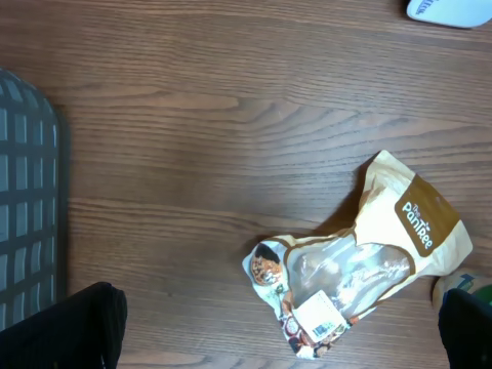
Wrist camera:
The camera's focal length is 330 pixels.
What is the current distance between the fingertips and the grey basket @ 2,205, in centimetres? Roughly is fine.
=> 24 cm
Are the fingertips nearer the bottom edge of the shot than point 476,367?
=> no
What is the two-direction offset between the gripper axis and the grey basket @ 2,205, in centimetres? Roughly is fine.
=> 20 cm to the left, then 4 cm down
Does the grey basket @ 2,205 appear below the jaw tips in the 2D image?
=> no
